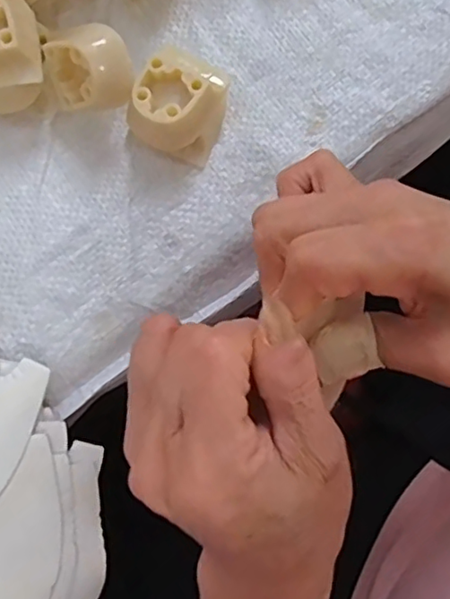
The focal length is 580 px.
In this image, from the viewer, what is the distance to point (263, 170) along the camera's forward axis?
280 mm

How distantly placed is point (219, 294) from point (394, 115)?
0.414 ft

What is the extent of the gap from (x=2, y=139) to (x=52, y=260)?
68mm

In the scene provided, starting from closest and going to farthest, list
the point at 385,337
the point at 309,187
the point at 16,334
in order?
the point at 385,337 → the point at 309,187 → the point at 16,334

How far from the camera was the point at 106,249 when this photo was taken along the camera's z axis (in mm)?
274

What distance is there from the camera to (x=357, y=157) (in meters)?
0.29

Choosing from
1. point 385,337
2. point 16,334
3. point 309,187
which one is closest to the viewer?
point 385,337

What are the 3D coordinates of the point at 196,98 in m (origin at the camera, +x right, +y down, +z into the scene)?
(-0.013, -0.090, 0.252)

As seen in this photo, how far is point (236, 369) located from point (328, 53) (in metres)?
0.19

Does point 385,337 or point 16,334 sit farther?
point 16,334

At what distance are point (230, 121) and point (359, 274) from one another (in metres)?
0.14

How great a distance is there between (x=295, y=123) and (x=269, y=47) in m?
0.04

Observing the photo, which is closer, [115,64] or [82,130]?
[115,64]

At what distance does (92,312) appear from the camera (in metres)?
0.27

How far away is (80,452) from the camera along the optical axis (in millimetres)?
272

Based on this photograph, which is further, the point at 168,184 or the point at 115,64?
the point at 168,184

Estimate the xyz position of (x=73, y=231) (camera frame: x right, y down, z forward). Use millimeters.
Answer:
(-72, -33, 275)

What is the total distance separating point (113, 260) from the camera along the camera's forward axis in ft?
0.90

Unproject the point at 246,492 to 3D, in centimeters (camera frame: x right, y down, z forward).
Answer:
(0.6, 5.5, 17.6)

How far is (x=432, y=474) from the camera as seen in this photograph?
344mm

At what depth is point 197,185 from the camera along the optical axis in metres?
0.28

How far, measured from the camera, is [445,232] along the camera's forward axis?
0.18 meters
